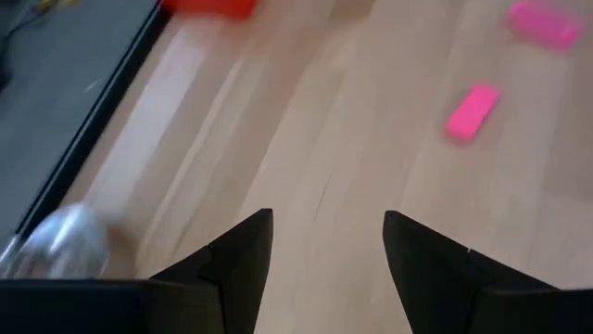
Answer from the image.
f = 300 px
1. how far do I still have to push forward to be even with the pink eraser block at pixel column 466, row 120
Roughly 0.158 m.
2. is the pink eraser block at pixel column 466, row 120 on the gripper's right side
Yes.
